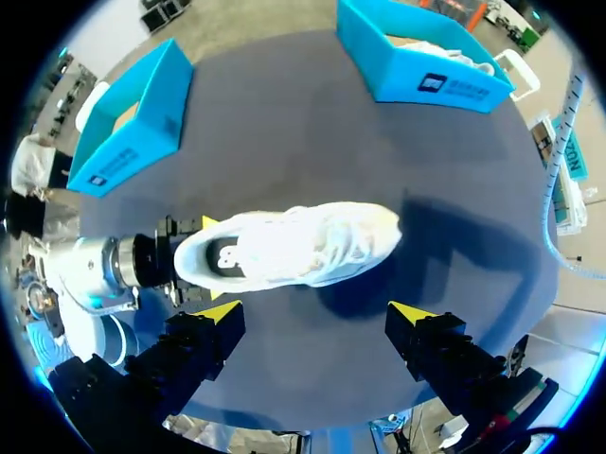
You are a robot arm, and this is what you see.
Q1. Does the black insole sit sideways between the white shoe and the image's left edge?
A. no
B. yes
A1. B

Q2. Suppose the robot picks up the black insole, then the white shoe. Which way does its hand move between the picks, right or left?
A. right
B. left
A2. A

